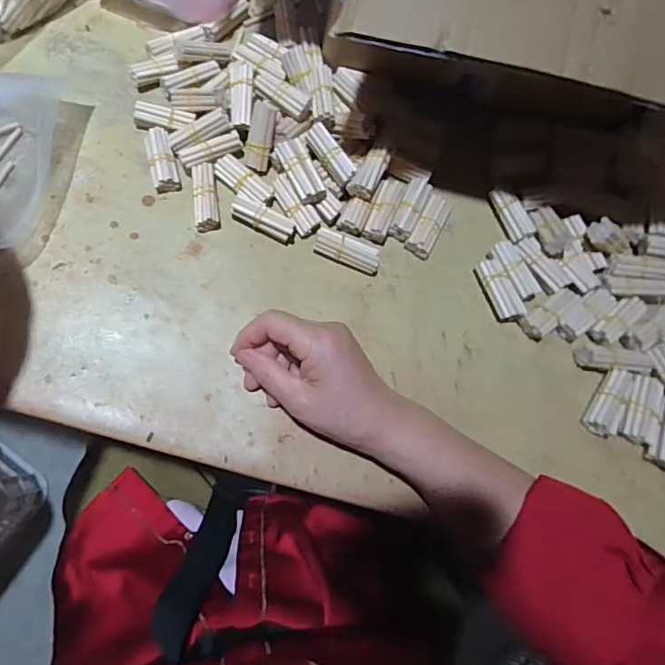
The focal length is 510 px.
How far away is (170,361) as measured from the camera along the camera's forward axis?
0.393m

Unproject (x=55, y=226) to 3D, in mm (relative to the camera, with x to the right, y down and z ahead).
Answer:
(-238, -90, 396)

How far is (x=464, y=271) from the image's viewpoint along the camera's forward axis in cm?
46.9

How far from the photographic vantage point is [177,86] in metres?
0.433

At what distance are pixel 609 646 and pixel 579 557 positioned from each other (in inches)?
2.04

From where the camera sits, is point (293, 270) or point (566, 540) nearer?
point (566, 540)

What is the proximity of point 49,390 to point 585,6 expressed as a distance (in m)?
0.452

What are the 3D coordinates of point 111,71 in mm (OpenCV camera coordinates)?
(-213, -251, 435)

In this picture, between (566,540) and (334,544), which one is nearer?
(566,540)

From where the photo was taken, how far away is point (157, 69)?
0.427 m

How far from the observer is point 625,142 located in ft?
1.623

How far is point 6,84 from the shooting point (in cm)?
37.6

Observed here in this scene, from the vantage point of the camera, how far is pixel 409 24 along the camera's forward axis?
310mm

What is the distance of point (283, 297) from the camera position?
42.2cm

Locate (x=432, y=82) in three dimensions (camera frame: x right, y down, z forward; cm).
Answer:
(9.2, -23.8, 47.2)

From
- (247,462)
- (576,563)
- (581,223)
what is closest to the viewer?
(576,563)

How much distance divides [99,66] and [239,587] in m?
0.489

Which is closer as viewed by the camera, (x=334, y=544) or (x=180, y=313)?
(x=180, y=313)

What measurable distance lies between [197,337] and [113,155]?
0.609 ft

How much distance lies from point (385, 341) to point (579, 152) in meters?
0.267

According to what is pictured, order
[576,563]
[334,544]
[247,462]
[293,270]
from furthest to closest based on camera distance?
[334,544]
[293,270]
[247,462]
[576,563]

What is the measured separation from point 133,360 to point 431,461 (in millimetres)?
229

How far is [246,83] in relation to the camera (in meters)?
0.415
